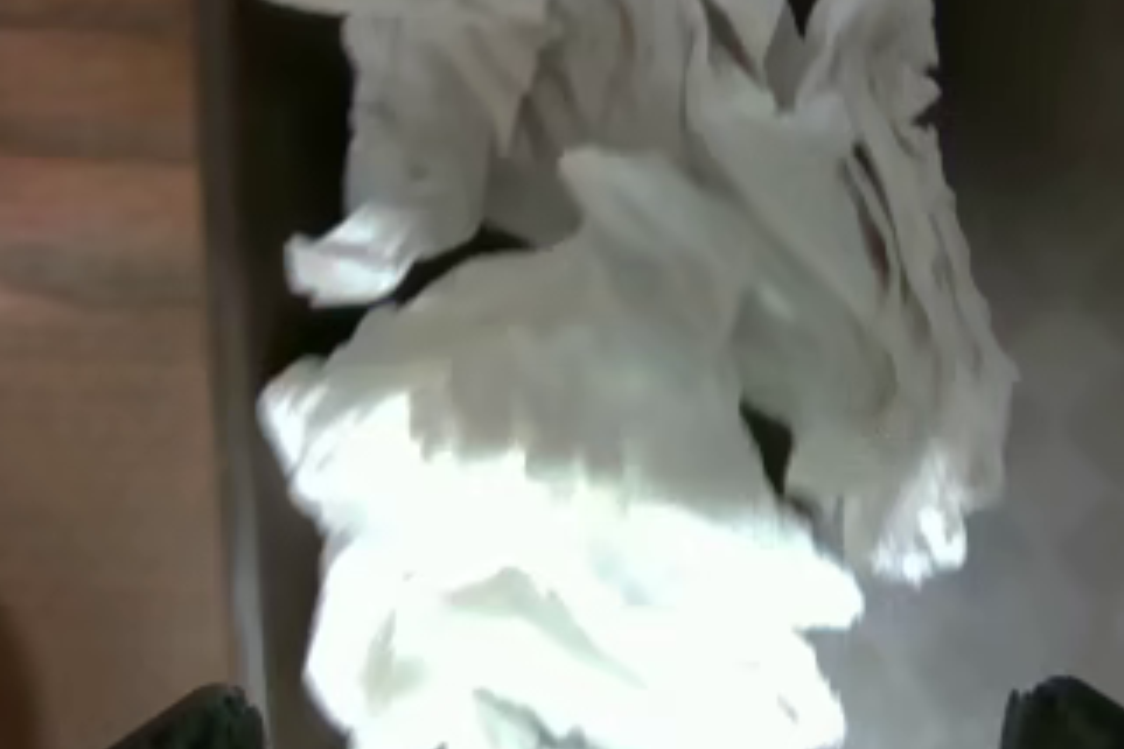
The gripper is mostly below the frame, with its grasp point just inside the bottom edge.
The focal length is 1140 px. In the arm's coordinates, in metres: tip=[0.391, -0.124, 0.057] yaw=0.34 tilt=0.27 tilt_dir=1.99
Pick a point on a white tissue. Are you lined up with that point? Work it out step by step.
White tissue: at (516, 498)
Going straight down, the gripper lands at: (623, 603)
Offset right in the image ≈ -0.011 m
Offset up in the image ≈ 0.014 m
Image right, in the arm's axes = (cos(yaw), sin(yaw)) = (cos(0.34), sin(0.34)) = (0.943, 0.333)
Image up, in the arm's axes = (-sin(yaw), cos(yaw)) = (-0.333, 0.943)
Move = offset right × image right + offset up × image up = -0.011 × (0.943, 0.333) + 0.014 × (-0.333, 0.943) = (-0.015, 0.010) m
Goal = tip + move = (0.391, -0.124) + (-0.015, 0.010) = (0.376, -0.114) m
Length of the move = √((-0.015)² + 0.010²) = 0.018 m
Lined up (within 0.02 m)? 0.018 < 0.02, so yes
